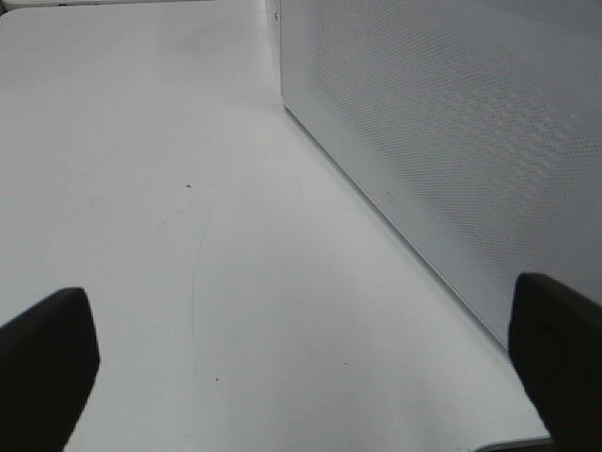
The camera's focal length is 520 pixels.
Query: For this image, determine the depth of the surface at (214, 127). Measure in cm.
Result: 52.7 cm
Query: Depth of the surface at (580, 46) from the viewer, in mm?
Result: 227 mm
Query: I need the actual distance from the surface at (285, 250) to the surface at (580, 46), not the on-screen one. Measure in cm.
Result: 26.6 cm
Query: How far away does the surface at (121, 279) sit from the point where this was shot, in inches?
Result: 16.4 in
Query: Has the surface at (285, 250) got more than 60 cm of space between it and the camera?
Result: nope
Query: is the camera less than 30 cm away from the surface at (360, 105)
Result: nope
